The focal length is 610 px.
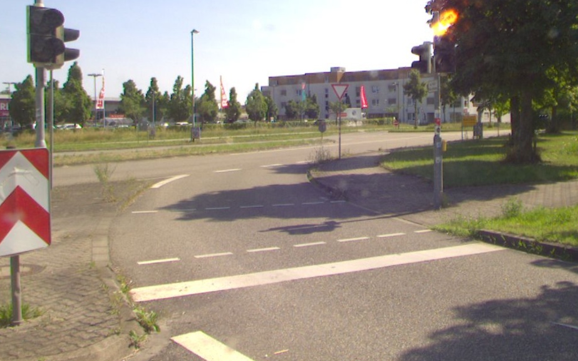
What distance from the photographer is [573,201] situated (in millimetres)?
11302

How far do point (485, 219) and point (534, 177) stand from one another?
5829mm

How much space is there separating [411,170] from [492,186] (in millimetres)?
3398

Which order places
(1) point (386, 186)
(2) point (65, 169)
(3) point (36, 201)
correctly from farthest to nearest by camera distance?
(2) point (65, 169)
(1) point (386, 186)
(3) point (36, 201)

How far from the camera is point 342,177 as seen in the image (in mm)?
17764

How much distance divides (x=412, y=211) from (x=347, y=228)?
92.0 inches

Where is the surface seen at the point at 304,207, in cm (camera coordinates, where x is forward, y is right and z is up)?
(1262, 32, -51)

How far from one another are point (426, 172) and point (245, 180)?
5472mm

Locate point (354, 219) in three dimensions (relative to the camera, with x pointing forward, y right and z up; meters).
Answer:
(10.91, 1.17, -0.65)

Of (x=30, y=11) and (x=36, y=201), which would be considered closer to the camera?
(x=36, y=201)

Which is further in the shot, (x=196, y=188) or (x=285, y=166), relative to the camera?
(x=285, y=166)

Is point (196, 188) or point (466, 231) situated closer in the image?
point (466, 231)

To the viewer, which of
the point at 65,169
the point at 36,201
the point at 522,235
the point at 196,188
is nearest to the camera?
the point at 36,201

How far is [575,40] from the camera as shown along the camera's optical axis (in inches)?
634

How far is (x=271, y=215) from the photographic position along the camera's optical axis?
11390 mm

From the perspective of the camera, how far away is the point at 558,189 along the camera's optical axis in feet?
42.2

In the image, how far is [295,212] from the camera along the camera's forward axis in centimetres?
1185

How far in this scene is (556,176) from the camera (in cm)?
1463

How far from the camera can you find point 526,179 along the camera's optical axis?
47.6ft

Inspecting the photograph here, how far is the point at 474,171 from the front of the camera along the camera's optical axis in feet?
54.6

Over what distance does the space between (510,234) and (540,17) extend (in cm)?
1032

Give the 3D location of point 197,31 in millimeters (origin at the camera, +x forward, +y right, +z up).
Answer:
(48586, -7186, 11416)

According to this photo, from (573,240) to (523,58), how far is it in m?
9.17
